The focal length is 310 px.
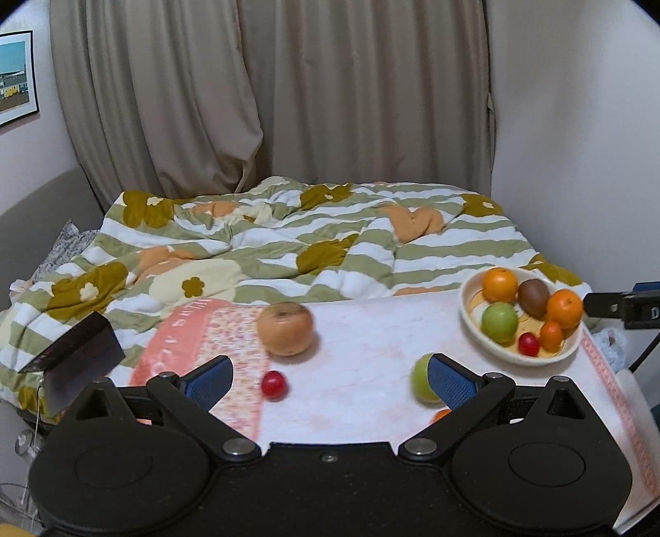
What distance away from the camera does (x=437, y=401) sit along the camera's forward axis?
0.999 ft

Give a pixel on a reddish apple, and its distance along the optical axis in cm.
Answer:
(285,329), 35.2 cm

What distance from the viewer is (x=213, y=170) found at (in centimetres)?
130.7

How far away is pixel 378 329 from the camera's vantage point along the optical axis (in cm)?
41.2

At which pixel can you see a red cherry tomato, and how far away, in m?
(274, 384), 0.329 m

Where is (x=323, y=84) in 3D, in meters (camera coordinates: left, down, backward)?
(0.030, -0.909, -1.158)

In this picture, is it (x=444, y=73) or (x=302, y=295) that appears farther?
(x=444, y=73)

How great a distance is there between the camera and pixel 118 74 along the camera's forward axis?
0.921m

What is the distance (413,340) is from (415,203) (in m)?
0.878

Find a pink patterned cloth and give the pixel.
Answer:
(198, 331)

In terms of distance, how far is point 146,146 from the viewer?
47.14 inches

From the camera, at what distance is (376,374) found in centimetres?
35.4

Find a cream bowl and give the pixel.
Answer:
(468, 320)

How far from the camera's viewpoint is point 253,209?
3.724 feet

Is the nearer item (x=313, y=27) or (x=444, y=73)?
(x=313, y=27)

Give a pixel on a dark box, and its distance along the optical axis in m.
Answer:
(74, 347), 0.640 m

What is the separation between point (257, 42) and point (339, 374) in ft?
4.526

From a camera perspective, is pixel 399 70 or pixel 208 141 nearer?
pixel 399 70

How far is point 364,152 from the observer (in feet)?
4.510

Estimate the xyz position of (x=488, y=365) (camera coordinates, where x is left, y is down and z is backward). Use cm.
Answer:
(-19.8, 9.7, -34.3)

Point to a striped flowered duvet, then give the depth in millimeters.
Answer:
[309,248], 900 millimeters

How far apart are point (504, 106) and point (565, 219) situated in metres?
0.585

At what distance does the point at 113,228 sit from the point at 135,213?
10.7 centimetres
